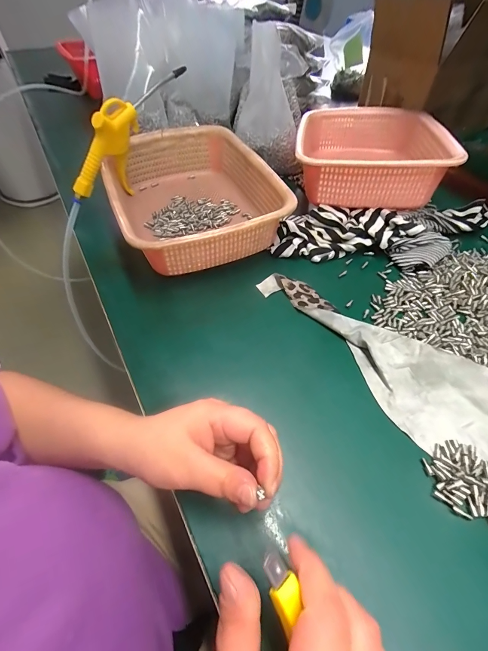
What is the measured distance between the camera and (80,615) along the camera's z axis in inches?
6.88

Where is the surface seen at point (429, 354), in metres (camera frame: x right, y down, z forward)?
(0.192, 0.030, 0.314)

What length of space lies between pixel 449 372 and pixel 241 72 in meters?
0.68

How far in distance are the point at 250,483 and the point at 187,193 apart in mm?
492

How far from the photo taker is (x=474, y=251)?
0.42 meters

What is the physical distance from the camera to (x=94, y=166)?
0.42 meters

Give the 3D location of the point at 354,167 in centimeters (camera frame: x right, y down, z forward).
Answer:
(14.2, -20.3, 39.0)

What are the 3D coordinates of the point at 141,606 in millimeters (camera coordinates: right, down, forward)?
(-76, 207, 224)

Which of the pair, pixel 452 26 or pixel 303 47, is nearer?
pixel 452 26

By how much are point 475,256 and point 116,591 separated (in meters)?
0.53

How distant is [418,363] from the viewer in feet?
1.03

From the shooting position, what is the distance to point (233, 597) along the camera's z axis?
14.7 centimetres

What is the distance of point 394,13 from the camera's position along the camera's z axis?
1.718ft

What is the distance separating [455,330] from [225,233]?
0.918 feet

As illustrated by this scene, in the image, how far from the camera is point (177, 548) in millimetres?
450

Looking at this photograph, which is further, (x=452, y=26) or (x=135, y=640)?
(x=452, y=26)

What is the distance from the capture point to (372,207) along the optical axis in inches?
16.90

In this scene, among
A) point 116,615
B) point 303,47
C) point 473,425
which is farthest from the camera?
point 303,47

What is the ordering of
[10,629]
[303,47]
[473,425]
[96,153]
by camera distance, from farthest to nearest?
[303,47] > [96,153] > [473,425] > [10,629]

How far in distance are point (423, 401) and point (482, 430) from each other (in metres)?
0.05

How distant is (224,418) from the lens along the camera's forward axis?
0.681ft

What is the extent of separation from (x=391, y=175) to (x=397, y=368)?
0.823 ft

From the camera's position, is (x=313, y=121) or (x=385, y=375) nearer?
(x=385, y=375)
